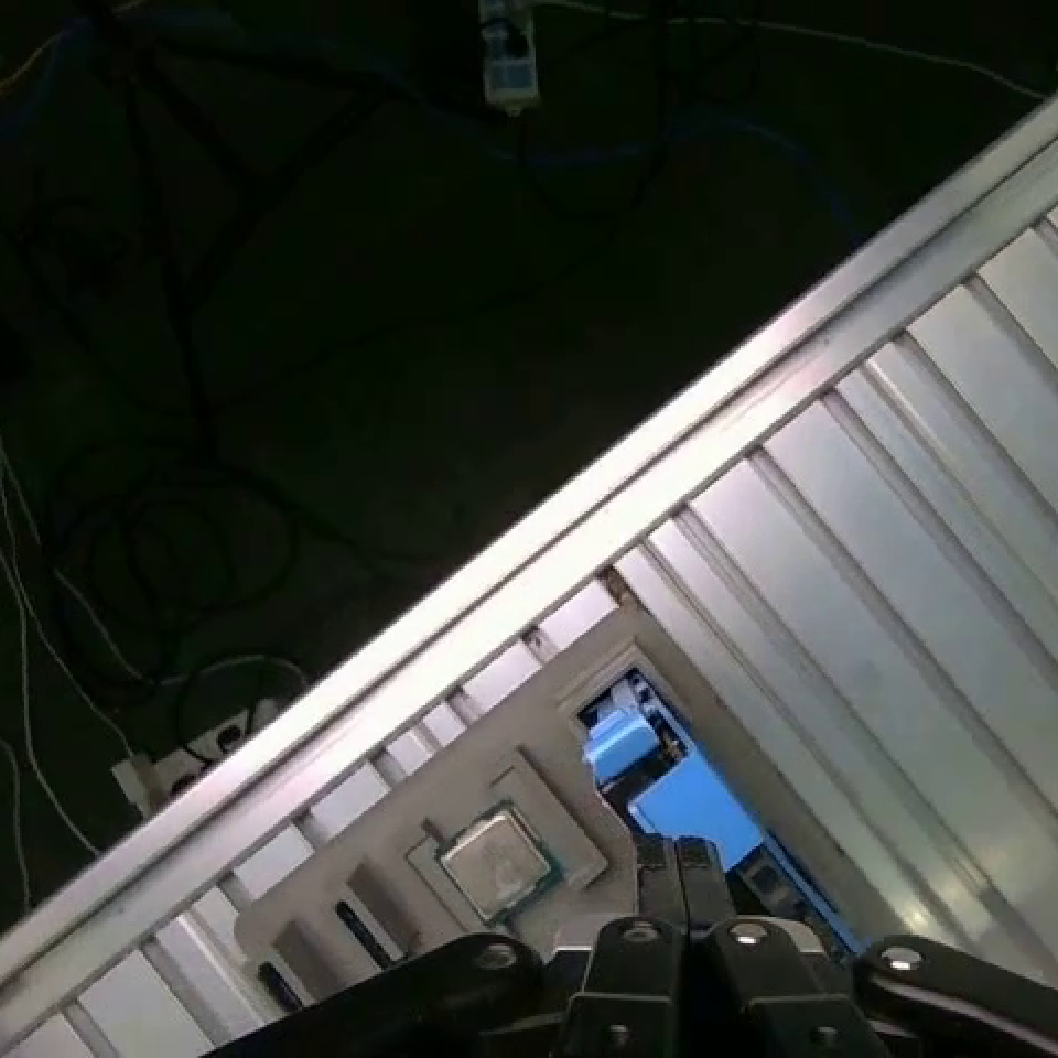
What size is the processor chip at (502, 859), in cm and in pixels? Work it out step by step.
Real size ~ 3.4 cm
Opposite edges: (460, 891), (533, 837)
Size in pixels = sqrt((533 - 460)**2 + (891 - 837)**2) = 91 px
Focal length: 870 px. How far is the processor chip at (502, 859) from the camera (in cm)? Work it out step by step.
Distance from the camera = focal length * real size / size in pixels = 870 * 3.4 / 91 = 32.5 cm
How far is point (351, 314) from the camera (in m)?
1.185
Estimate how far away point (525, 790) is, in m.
0.338
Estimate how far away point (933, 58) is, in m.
1.229
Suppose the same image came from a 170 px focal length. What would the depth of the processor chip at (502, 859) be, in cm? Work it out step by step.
Distance from the camera = focal length * real size / size in pixels = 170 * 3.4 / 91 = 6.4 cm
